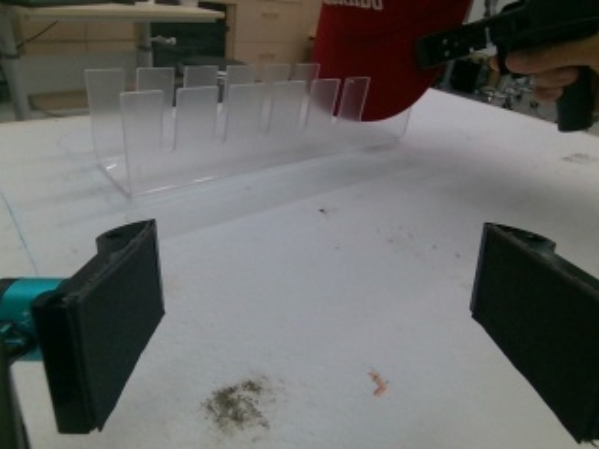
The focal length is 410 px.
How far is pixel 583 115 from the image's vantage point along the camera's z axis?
33.6 cm

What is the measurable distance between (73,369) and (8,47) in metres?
1.887

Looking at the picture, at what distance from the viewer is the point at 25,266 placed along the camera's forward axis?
0.192m

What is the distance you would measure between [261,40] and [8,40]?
181.8cm

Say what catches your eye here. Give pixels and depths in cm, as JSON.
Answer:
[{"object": "rack", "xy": [236, 120], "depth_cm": 28.6}, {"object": "cap", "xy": [386, 47], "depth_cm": 34.8}]

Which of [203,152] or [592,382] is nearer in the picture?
[592,382]

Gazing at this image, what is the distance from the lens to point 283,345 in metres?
0.174

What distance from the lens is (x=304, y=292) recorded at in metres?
0.205

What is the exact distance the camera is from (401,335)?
18.8 centimetres

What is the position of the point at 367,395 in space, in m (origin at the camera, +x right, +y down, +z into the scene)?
(0.026, 0.066, 0.158)

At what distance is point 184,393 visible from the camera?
147 millimetres

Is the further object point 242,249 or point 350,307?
point 242,249

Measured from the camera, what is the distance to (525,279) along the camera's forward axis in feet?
0.281

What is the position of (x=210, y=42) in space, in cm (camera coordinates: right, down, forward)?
(-60.3, -123.4, 271.0)

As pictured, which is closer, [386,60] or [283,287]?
[283,287]

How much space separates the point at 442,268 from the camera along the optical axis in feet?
0.789

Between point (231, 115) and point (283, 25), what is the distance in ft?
10.023

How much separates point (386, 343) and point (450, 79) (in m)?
3.905
